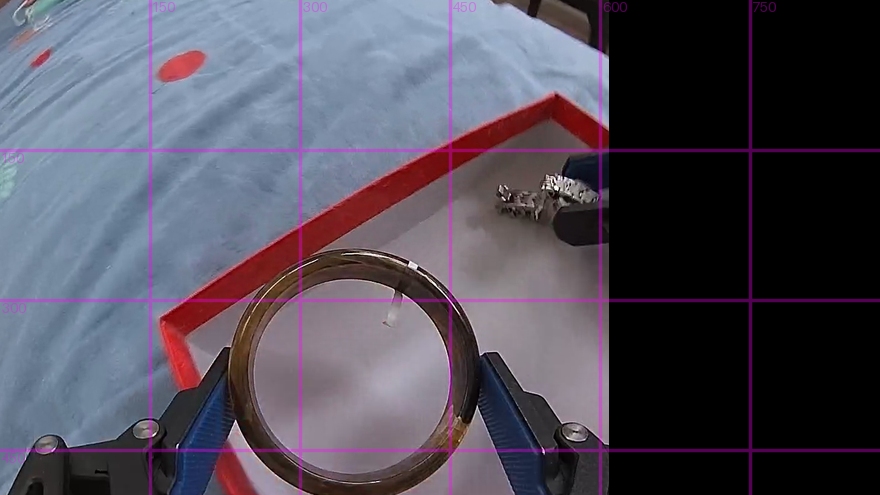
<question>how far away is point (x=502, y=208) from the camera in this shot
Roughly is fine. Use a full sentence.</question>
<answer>The range from the camera to point (x=502, y=208) is 153 mm.</answer>
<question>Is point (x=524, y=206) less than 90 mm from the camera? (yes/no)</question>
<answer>no</answer>
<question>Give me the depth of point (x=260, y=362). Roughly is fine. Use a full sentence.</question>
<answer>The distance from the camera to point (x=260, y=362) comes out to 136 mm.</answer>
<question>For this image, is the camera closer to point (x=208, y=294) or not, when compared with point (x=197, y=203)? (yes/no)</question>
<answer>yes</answer>
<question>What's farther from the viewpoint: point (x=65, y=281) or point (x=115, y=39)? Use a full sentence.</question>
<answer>Comparing point (x=65, y=281) with point (x=115, y=39), the object at greater depth is point (x=115, y=39).</answer>
